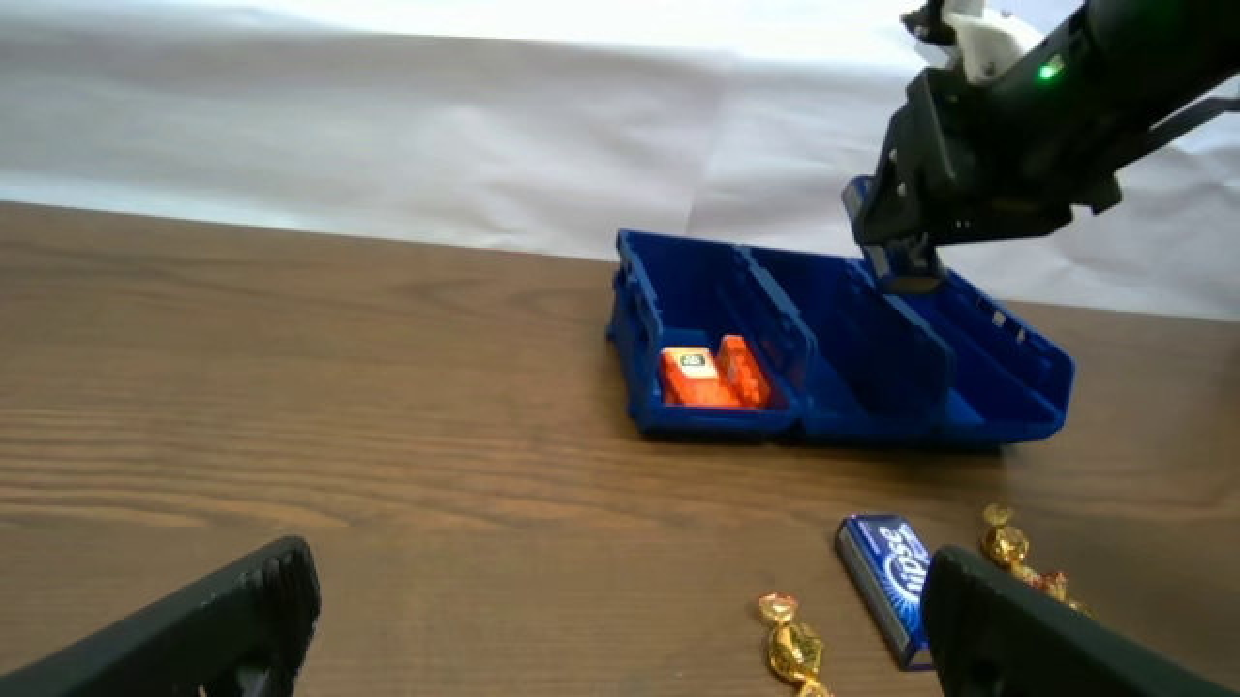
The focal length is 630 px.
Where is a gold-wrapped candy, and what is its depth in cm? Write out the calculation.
Location: (795, 645)
Opposite edges: (767, 651), (820, 640)
Span in the image = √((820 − 767)² + (651 − 640)²) = 54 px
Real span ≈ 2.4 cm
Distance = focal length × real span ÷ span in the image = 630 × 2.4 ÷ 54 = 28.0 cm
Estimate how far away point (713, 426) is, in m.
0.390
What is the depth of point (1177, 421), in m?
0.552
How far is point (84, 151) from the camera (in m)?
0.519
